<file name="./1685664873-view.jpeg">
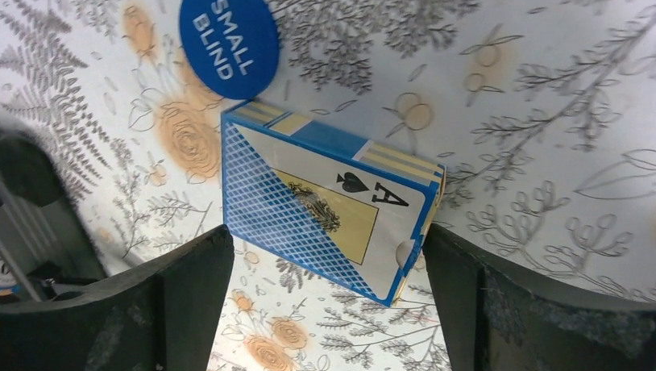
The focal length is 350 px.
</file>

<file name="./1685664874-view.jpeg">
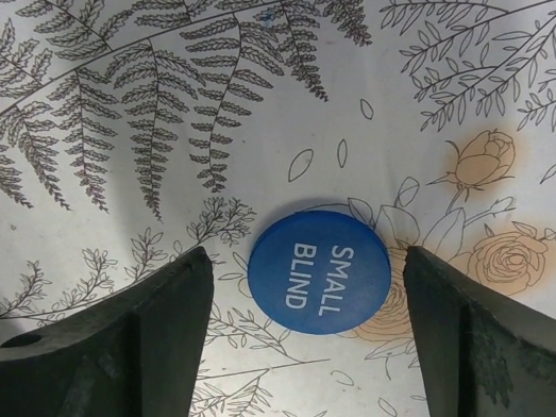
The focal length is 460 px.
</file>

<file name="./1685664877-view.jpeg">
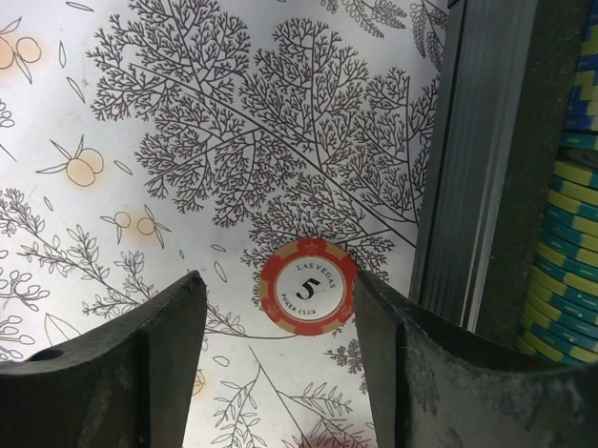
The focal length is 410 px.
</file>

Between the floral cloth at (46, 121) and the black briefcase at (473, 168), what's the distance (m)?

0.141

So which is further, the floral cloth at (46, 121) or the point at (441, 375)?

floral cloth at (46, 121)

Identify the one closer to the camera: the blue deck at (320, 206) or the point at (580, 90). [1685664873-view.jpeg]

point at (580, 90)

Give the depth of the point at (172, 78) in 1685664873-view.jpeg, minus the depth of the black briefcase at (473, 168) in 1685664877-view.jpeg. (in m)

0.060

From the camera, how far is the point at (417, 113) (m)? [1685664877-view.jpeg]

0.149

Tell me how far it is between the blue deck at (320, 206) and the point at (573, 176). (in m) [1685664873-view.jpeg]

0.089

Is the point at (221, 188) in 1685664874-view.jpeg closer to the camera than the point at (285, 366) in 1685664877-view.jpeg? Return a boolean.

true

